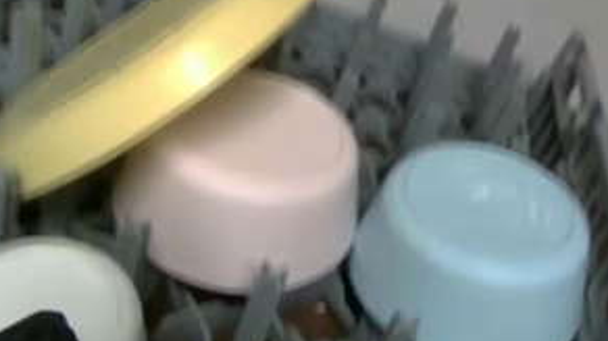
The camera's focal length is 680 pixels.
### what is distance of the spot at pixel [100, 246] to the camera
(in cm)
About 34.1 cm.

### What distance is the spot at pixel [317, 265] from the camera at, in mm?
About 304 mm.

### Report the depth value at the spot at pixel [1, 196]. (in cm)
About 25.8 cm.

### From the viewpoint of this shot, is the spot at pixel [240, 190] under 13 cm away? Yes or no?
No.

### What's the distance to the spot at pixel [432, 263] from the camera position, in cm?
About 28.1 cm.

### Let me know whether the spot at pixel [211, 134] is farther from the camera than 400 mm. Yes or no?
No.

